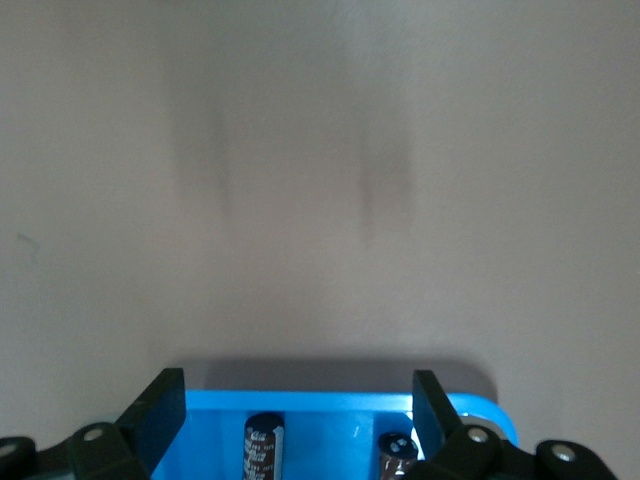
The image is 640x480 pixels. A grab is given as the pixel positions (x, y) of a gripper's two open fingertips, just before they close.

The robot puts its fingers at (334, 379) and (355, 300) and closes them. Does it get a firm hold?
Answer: No

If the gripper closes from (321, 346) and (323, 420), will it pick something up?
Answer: Yes

